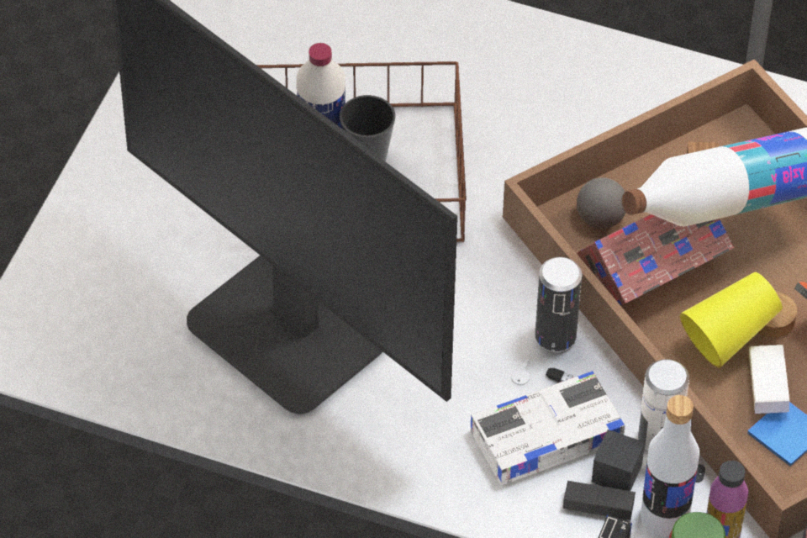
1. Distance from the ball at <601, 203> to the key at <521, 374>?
0.26 m.
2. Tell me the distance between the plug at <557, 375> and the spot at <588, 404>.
0.08 m.
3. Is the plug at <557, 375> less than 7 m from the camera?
Yes.
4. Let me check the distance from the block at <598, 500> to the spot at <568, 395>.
0.15 m.
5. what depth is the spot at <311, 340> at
3.79 m.
